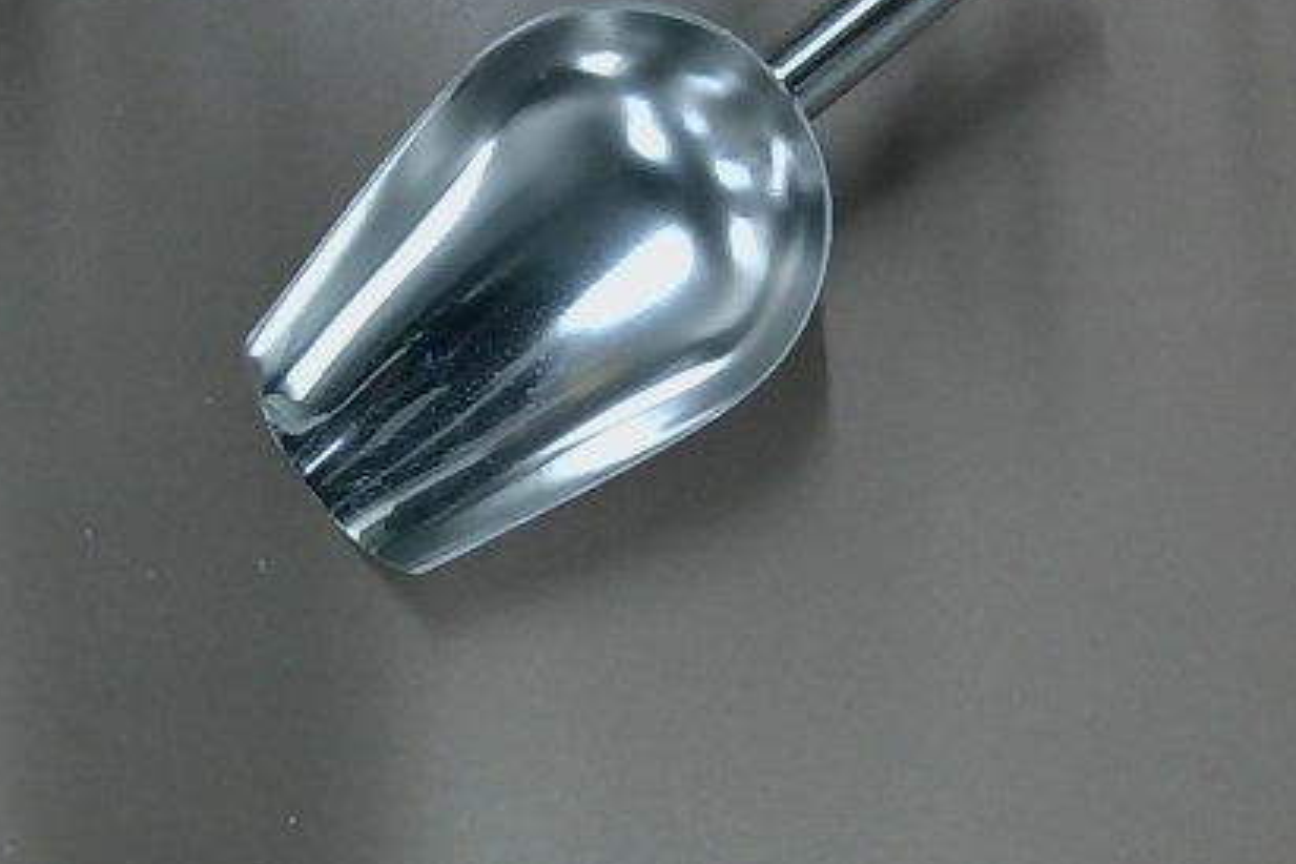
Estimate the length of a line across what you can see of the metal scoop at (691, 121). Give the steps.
Physical size ~ 7.7 cm
Opposite edges: (580, 10), (827, 258)
Size in pixels = sqrt((827 - 580)**2 + (258 - 10)**2) = 350 px
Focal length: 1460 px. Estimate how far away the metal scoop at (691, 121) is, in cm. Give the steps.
Depth = focal length * physical size / size in pixels = 1460 * 7.7 / 350 = 32.1 cm
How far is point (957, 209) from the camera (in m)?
0.357
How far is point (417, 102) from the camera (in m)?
0.362
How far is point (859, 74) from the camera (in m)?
0.322
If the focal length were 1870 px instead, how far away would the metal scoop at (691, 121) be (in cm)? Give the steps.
Depth = focal length * physical size / size in pixels = 1870 * 7.7 / 350 = 41.1 cm
